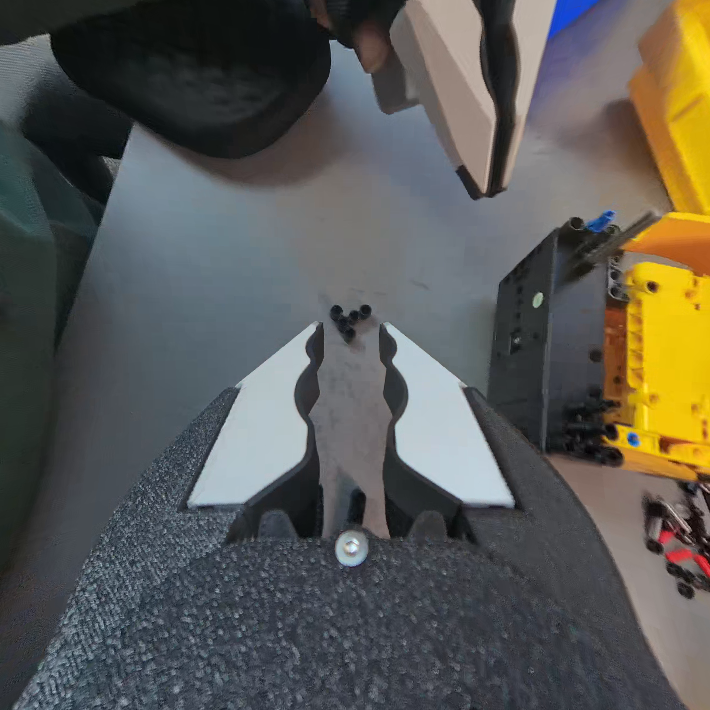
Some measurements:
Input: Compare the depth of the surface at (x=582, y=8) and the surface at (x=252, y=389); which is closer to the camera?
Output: The surface at (x=252, y=389).
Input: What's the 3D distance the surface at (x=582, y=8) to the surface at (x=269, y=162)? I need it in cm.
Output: 30.4 cm.
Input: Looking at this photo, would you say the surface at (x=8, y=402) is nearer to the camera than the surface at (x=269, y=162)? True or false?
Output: True.
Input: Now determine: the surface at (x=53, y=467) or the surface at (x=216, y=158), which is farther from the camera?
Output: The surface at (x=216, y=158).
